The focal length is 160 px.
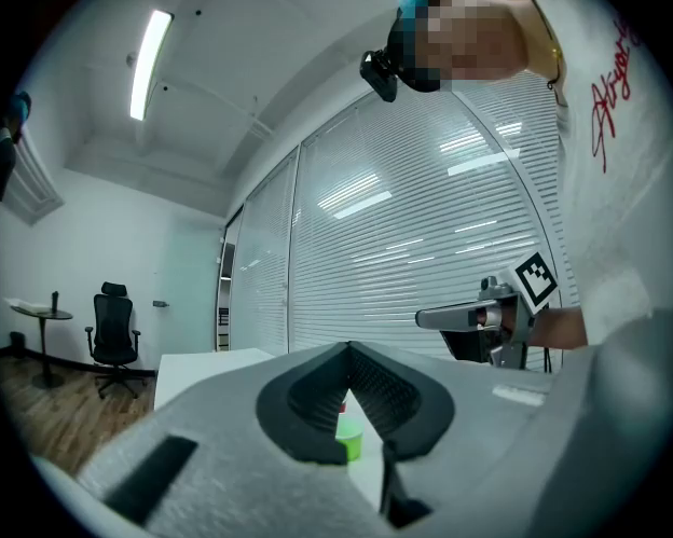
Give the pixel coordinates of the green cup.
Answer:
[348, 438]

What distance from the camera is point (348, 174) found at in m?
0.79

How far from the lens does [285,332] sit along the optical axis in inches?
33.73

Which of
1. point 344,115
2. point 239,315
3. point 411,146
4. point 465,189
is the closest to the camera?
point 465,189

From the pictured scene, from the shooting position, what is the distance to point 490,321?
0.14 metres

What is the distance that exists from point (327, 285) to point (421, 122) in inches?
36.06

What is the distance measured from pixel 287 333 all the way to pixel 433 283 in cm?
75.9

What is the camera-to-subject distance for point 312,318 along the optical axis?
2.543ft

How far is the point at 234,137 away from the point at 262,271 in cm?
245.6

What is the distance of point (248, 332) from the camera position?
46.48 inches

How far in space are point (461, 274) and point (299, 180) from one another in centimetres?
114.5

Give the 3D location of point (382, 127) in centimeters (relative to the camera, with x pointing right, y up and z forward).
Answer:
(24.1, 77.4, 69.3)

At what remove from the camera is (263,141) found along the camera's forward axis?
2.19 metres

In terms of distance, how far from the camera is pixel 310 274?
0.83m

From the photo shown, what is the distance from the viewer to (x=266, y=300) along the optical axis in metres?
1.05

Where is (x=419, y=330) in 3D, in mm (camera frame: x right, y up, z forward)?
(265, -202, 474)

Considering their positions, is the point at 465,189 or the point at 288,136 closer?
the point at 465,189

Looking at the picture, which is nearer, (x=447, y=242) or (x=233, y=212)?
(x=447, y=242)
